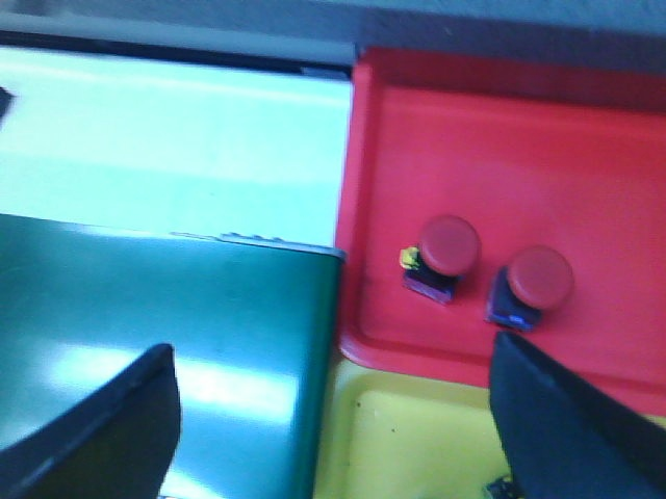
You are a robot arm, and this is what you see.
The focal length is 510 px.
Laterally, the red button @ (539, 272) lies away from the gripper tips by 11.8 cm to the right.
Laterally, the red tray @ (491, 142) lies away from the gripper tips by 12.4 cm to the right.
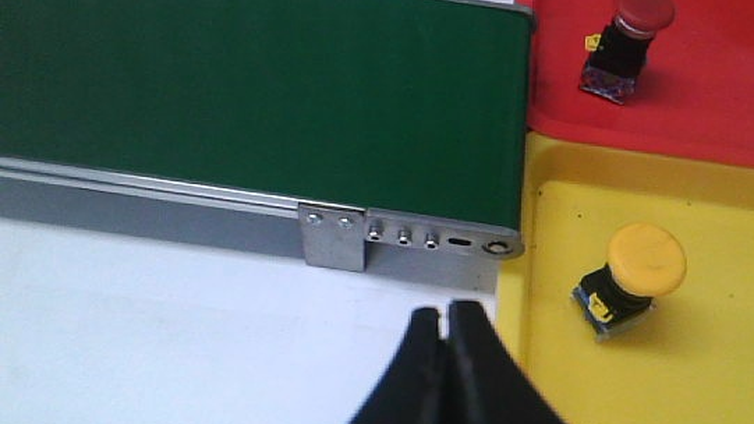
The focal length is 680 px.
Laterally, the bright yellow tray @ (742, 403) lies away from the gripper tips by 15.6 cm to the right.
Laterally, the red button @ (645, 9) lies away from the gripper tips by 11.7 cm to the right.
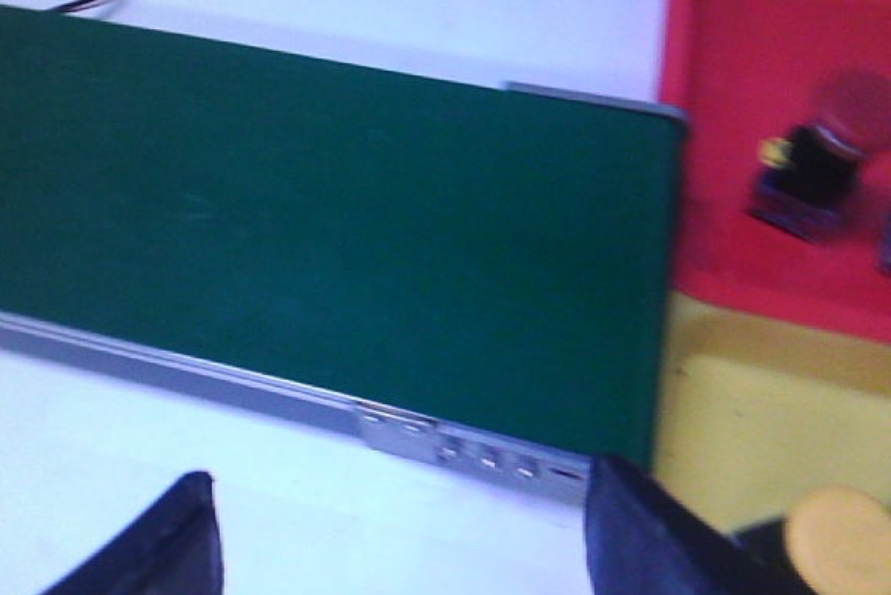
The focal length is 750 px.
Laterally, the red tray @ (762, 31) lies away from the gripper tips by 19.5 cm to the right.
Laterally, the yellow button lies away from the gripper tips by 14.1 cm to the right.
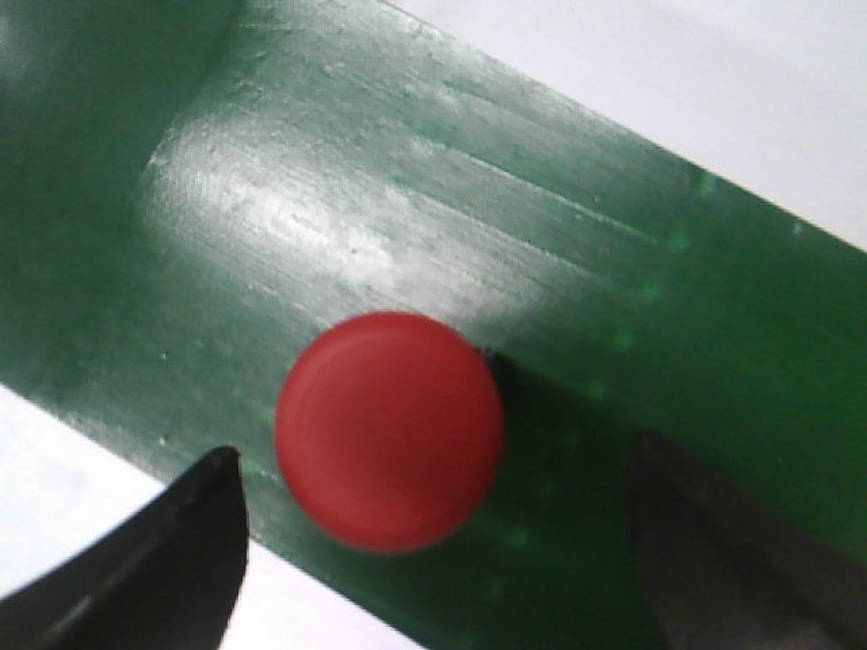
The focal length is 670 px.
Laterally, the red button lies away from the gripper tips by 0.9 cm to the left.
